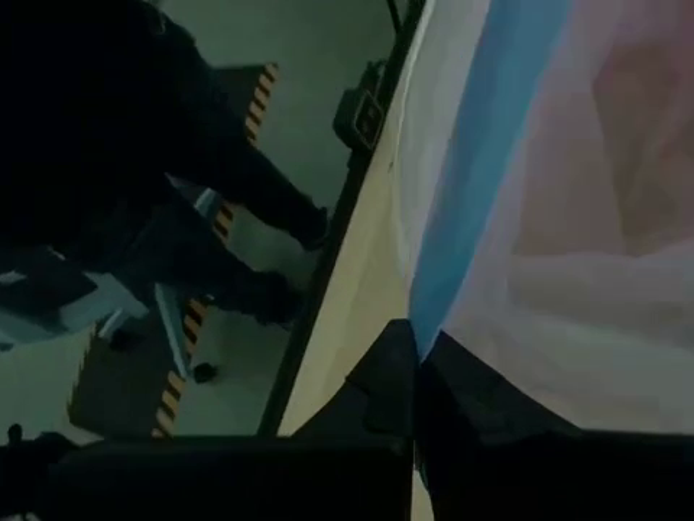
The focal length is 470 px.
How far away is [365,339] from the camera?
0.49m

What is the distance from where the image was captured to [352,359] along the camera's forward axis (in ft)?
1.60

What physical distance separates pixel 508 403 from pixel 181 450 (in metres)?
0.05

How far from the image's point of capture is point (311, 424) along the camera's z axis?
63mm

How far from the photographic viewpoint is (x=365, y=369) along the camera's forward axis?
0.256 feet

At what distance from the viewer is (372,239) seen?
52.2 cm

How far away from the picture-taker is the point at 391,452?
0.04 meters

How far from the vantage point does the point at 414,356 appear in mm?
85

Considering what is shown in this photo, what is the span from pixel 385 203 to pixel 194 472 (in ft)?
1.65

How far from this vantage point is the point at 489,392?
0.07 m

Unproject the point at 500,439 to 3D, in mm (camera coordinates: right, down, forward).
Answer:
(19, 22, 56)

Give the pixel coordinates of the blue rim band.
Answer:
(434,307)

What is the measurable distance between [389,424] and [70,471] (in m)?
0.04

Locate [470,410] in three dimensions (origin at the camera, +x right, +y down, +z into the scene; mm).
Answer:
(17, 21, 64)
